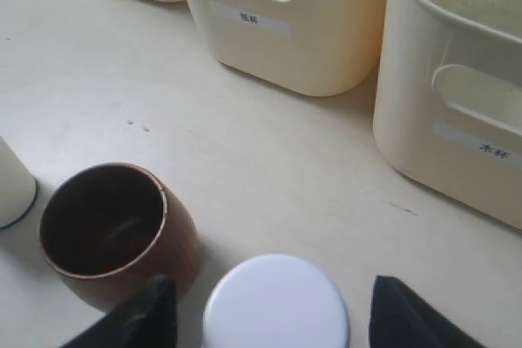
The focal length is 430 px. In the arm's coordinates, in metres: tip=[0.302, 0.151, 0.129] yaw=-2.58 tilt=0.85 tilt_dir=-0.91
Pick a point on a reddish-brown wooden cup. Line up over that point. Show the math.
Reddish-brown wooden cup: pixel (108, 231)
Spot straight below the gripper: (275, 305)
Gap right in the image ≈ -0.114 m
Gap up in the image ≈ 0.072 m
Image right, in the arm's axes = (cos(yaw), sin(yaw)) = (cos(-2.58), sin(-2.58)) = (-0.846, -0.533)
Image up, in the arm's axes = (-sin(yaw), cos(yaw)) = (0.533, -0.846)
Move = gap right × image right + gap up × image up = -0.114 × (-0.846, -0.533) + 0.072 × (0.533, -0.846) = (0.135, 0.000) m
New position = tip + move = (0.302, 0.151) + (0.135, 0.000) = (0.437, 0.151) m
Length of the move = √(0.135² + 0.000²) = 0.135 m
Lined up already (within 0.02 m)? 0.135 ≥ 0.02, so no
